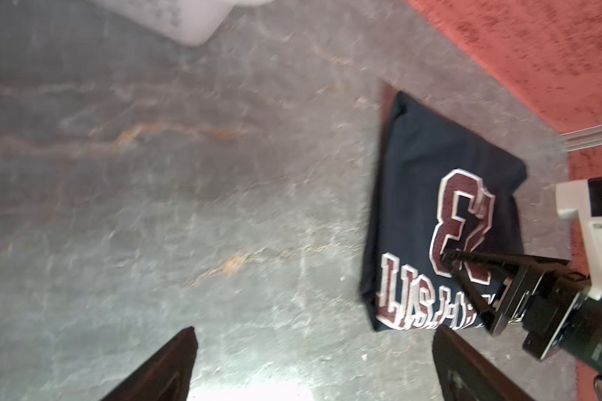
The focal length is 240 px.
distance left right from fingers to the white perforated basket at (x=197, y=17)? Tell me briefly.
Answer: Estimate: 0.072m to the left.
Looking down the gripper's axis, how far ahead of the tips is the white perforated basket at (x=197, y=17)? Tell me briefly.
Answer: Close to 0.125m.
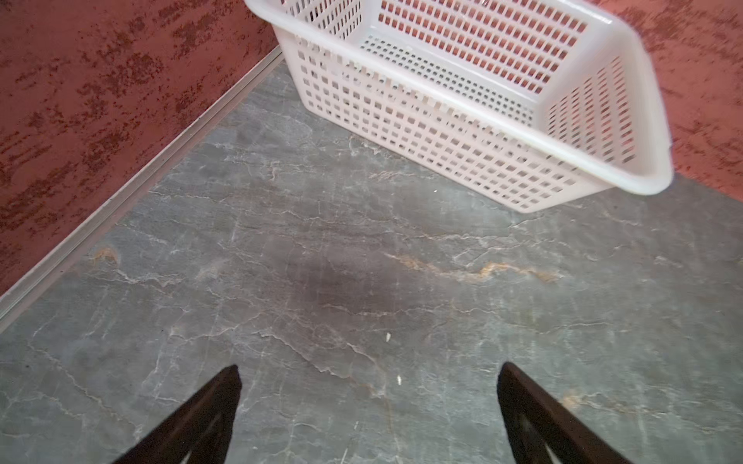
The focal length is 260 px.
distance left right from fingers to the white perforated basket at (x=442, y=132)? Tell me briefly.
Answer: Estimate: 0.067m to the right.
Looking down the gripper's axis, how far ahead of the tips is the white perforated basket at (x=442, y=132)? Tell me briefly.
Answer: Close to 0.176m.
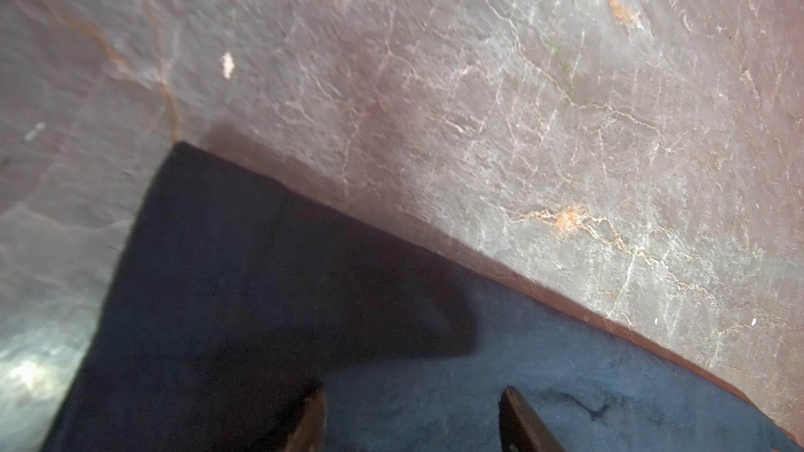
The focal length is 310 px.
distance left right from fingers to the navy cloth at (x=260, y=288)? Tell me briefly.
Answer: Estimate: 0.042m to the left.
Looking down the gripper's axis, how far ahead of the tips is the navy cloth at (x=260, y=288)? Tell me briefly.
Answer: Close to 0.010m.
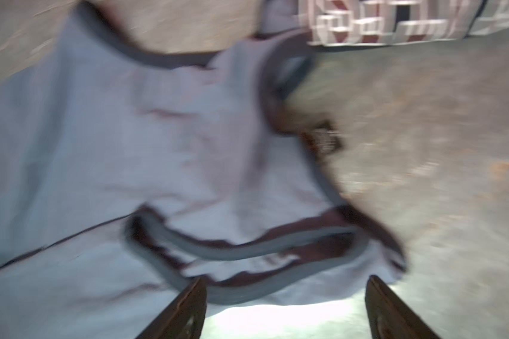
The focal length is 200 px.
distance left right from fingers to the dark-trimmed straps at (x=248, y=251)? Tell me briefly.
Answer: Estimate: 0.034m to the left.
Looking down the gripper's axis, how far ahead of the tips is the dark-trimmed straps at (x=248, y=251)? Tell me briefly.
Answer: Close to 0.090m.
